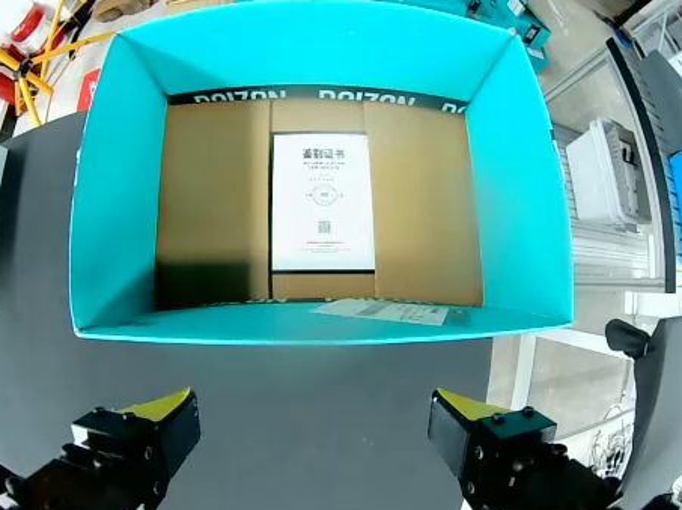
**What's the camera depth reading for the white printed sheet located at (324, 199)? Use cm. Leave out the unit.**
34.8

**Can the hand, opened 30 centimeters, get around the white printed sheet located at (324, 199)? (yes/no)**
Yes

